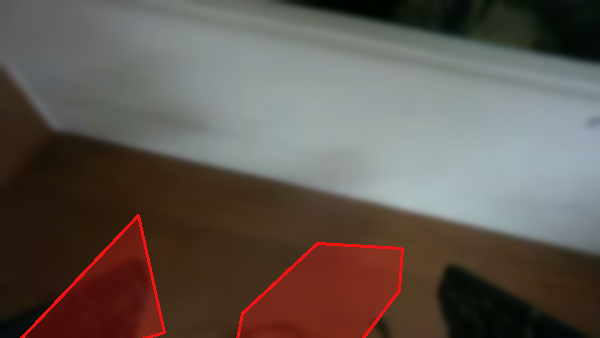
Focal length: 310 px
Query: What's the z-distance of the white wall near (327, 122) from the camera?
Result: About 56.6 centimeters.
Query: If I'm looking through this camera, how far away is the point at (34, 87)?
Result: The camera is 65.9 centimeters from the point at (34, 87).
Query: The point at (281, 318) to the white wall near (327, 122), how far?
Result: Straight line: 36.8 centimeters.
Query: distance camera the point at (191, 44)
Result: It's about 49.9 centimeters away.
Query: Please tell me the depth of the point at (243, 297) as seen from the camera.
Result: That's 56.7 centimeters.
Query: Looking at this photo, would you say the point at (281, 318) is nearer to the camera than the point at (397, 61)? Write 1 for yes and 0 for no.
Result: 0
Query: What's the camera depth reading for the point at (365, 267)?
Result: Maybe 62.9 centimeters.
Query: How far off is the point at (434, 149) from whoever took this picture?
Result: 56.2 centimeters, roughly.
